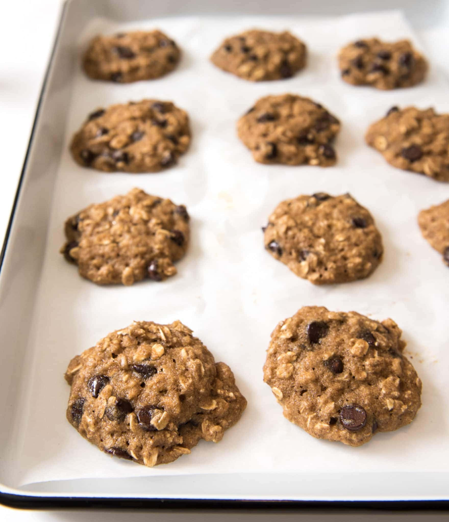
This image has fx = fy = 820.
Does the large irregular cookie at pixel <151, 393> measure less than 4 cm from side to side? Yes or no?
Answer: No
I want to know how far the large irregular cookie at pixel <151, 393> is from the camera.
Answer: Approximately 34.1 cm
